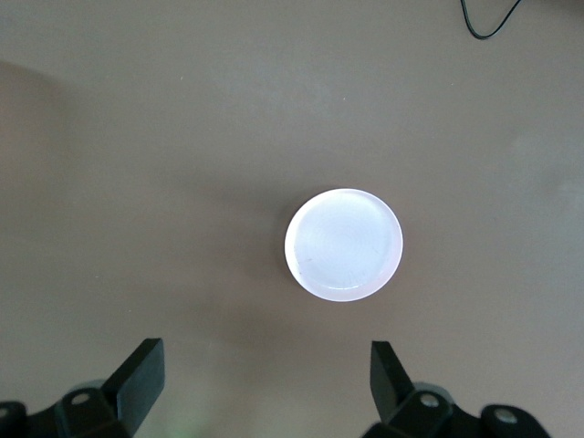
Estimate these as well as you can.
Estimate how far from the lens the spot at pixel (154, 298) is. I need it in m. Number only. 0.594
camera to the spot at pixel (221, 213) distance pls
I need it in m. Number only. 0.561
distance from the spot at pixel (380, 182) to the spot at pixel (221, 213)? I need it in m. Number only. 0.256
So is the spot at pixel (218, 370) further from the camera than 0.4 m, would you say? Yes
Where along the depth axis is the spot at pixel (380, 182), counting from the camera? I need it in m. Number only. 0.550
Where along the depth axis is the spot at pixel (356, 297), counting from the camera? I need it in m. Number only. 0.578
